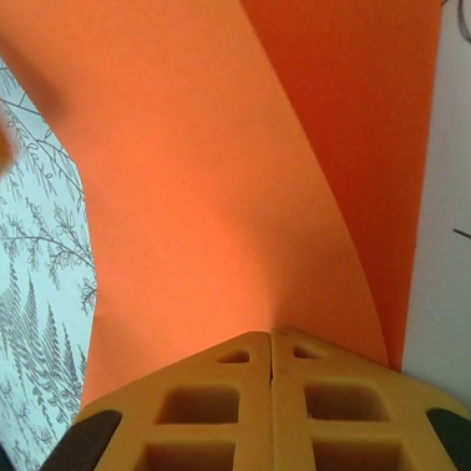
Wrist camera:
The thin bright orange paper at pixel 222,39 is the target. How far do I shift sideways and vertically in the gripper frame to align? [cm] 0.9 to the left / 5.7 up
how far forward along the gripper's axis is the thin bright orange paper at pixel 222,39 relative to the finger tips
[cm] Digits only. 1.2
